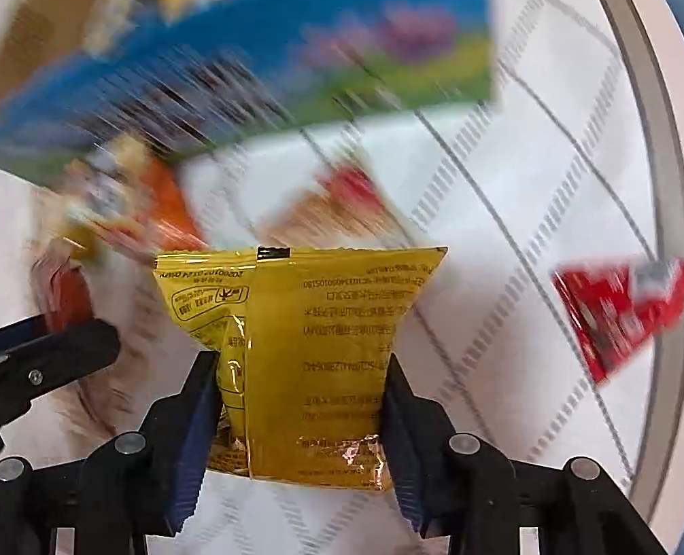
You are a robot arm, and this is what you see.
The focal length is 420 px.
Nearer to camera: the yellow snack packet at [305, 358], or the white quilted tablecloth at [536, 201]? yellow snack packet
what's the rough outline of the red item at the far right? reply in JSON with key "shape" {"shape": "triangular"}
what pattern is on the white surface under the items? crossing diagonal grey lines, some dashed
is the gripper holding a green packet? no, it's yellow
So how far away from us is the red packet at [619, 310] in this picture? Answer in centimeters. 16.9
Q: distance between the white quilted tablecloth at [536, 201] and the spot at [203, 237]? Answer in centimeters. 18.6
